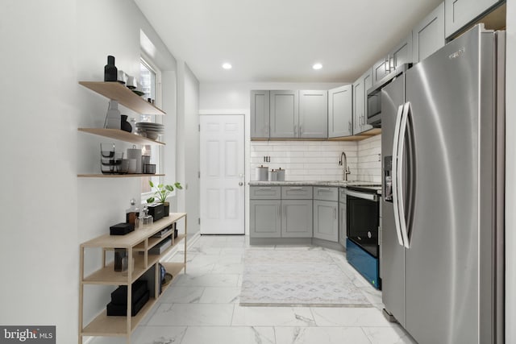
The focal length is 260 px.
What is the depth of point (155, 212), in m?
2.38
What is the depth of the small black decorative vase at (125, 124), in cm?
184.6
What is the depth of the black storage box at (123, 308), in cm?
175.6
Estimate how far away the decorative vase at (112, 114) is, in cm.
177.0
